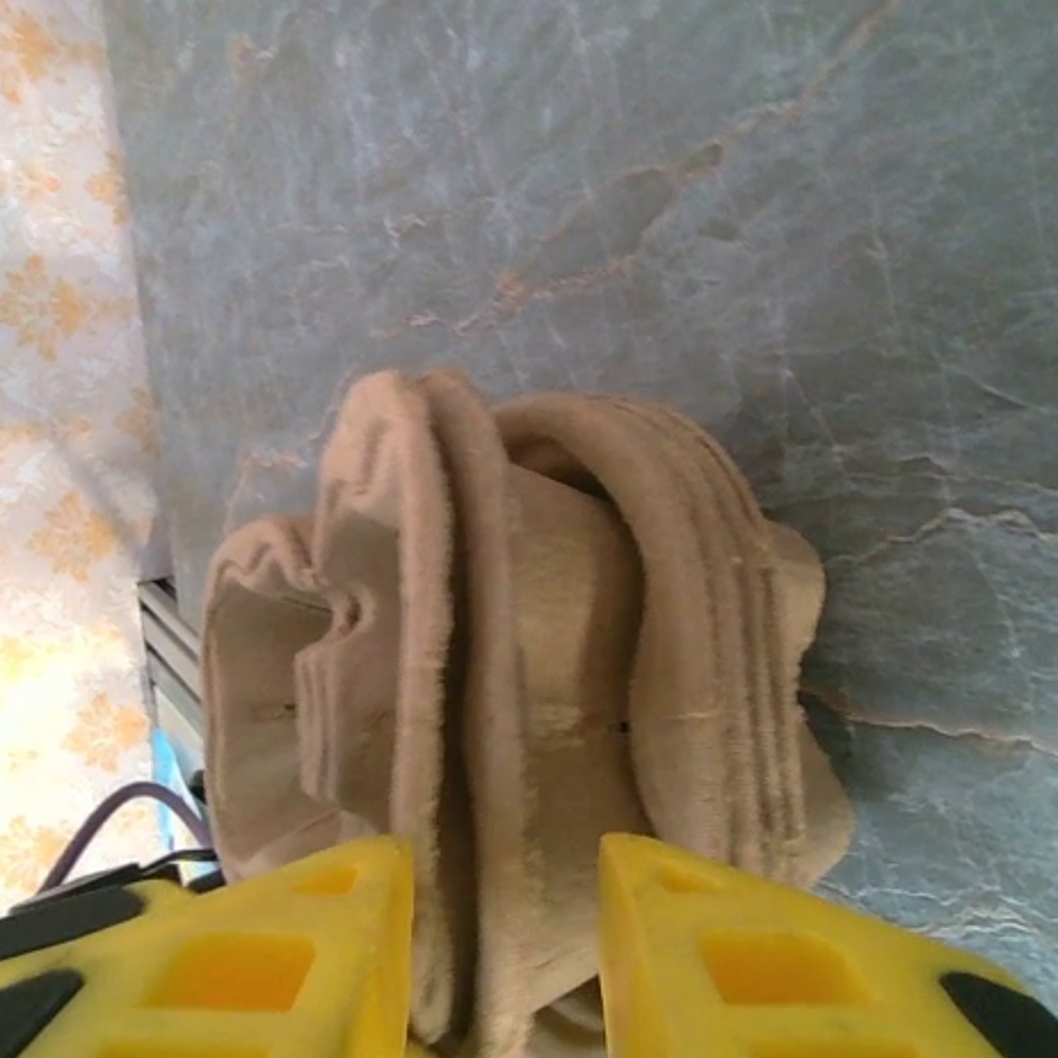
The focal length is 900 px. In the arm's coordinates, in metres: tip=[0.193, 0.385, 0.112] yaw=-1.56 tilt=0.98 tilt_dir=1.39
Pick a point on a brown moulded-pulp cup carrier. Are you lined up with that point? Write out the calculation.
Brown moulded-pulp cup carrier: at (519, 615)
Spot straight below the gripper: (704, 788)
Gap right in the image ≈ -0.016 m
Gap up in the image ≈ 0.022 m
Image right, in the arm's axes = (cos(yaw), sin(yaw)) = (cos(-1.56), sin(-1.56)) = (0.011, -1.000)
Image up, in the arm's axes = (-sin(yaw), cos(yaw)) = (1.000, 0.011)
Move = gap right * image right + gap up * image up = -0.016 * (0.011, -1.000) + 0.022 * (1.000, 0.011) = (0.022, 0.016) m
Goal = tip + move = (0.193, 0.385) + (0.022, 0.016) = (0.215, 0.401) m
Length of the move = sqrt(0.022^2 + 0.016^2) = 0.027 m
Lined up (within 0.02 m)? 0.027 >= 0.02, so no
